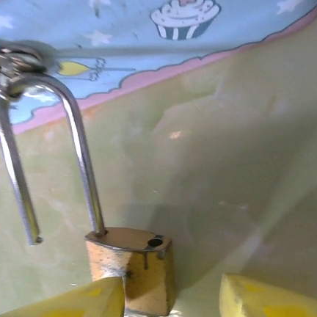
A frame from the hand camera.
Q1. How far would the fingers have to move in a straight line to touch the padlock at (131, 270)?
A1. ~1.5 centimetres.

